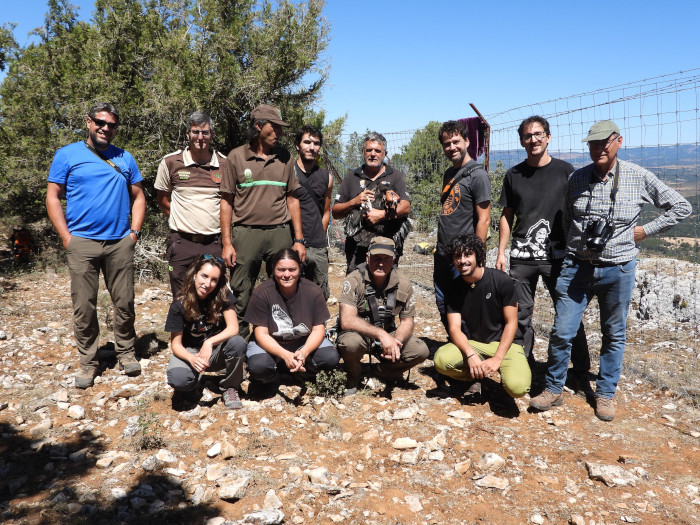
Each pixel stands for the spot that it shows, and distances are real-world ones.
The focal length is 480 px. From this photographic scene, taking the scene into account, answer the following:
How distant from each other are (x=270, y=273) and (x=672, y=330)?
15.4 feet

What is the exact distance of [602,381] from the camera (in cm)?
388

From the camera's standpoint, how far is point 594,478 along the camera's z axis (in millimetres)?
3027

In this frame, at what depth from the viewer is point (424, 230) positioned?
12648 mm

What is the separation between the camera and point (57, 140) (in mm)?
8367

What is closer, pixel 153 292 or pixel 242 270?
pixel 242 270

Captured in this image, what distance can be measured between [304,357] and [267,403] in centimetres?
53

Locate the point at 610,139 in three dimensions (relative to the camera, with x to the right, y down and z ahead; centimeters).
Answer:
(186, -88, 342)

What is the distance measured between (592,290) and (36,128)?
373 inches

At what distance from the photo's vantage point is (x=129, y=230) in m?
4.40

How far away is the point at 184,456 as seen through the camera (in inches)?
128

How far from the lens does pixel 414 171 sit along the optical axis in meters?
12.4

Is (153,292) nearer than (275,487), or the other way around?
(275,487)

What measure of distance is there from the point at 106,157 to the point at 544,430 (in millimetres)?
4249

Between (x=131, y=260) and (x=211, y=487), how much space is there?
234 cm

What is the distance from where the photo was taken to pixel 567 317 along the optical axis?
3.82 metres

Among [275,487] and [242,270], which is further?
[242,270]

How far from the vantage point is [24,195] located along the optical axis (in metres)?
9.38

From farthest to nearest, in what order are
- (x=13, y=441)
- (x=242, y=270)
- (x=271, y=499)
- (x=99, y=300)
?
1. (x=99, y=300)
2. (x=242, y=270)
3. (x=13, y=441)
4. (x=271, y=499)

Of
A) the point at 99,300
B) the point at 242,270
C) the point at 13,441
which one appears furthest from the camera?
the point at 99,300

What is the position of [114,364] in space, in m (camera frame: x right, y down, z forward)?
(-2.32, 1.00, 4.72)

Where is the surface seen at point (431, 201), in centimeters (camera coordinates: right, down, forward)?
(221, -165, 1299)

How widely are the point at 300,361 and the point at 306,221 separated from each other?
4.66 ft
